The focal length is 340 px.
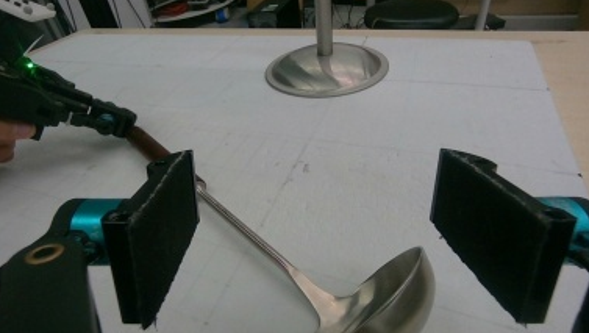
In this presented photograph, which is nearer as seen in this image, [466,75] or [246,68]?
[466,75]

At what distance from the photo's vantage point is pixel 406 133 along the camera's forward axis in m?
0.293

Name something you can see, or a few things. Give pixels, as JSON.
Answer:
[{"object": "bowl", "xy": [381, 302]}]

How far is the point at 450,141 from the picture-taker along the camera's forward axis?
280 millimetres

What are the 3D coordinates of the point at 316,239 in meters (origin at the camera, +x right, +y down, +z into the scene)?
(0.014, 0.046, 0.217)

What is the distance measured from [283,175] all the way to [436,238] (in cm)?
11.7

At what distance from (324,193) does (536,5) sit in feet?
8.869

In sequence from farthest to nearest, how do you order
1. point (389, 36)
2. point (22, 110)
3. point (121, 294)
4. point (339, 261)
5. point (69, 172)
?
point (389, 36)
point (69, 172)
point (22, 110)
point (339, 261)
point (121, 294)

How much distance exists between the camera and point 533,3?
7.267ft

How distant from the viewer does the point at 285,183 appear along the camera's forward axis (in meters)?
0.260

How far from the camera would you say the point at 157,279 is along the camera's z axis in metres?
0.074

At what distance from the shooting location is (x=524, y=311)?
2.87 inches

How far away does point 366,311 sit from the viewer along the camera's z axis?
0.172 meters

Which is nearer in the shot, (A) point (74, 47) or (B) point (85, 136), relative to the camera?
(B) point (85, 136)

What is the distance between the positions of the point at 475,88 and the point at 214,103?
269 millimetres

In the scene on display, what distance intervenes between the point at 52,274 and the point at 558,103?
0.379m

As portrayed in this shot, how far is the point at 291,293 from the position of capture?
19.1cm

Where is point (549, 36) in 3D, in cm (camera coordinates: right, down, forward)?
(31.4, -16.1, 42.7)
